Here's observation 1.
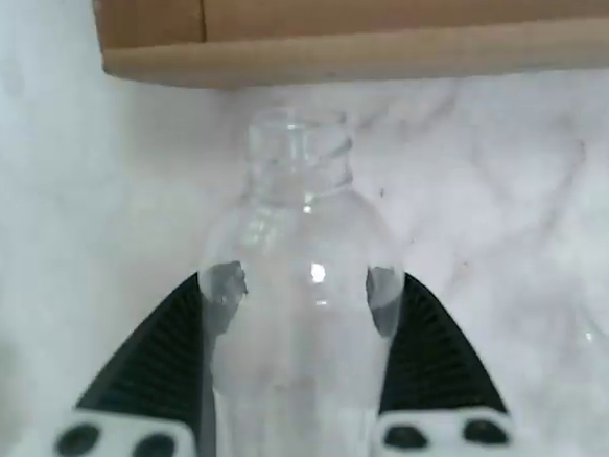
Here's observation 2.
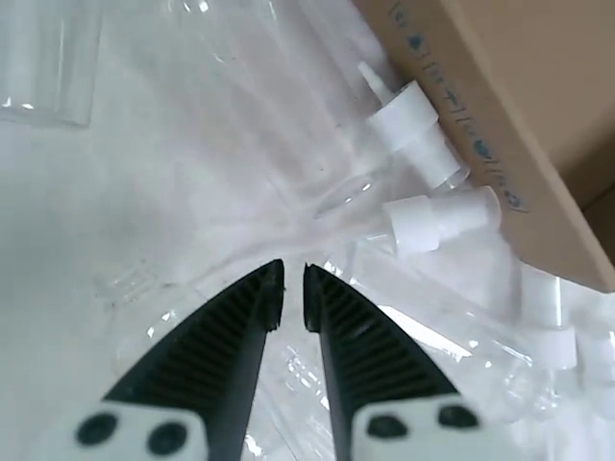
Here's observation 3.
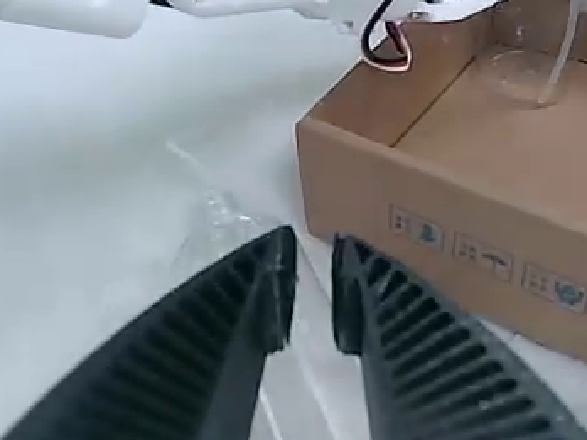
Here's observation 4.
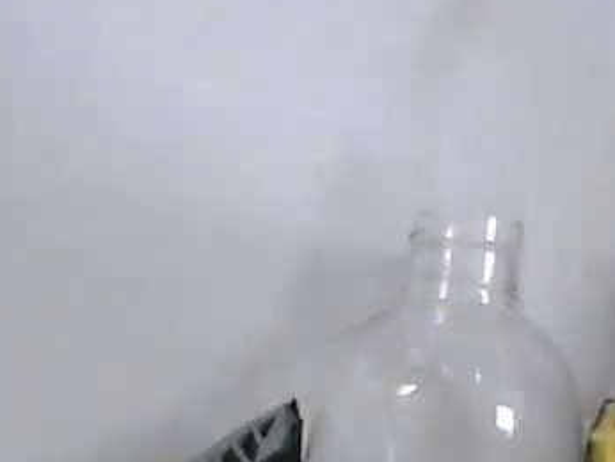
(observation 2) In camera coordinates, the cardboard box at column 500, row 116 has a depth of 5.5 in.
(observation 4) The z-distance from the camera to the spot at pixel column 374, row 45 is 6.3 in.
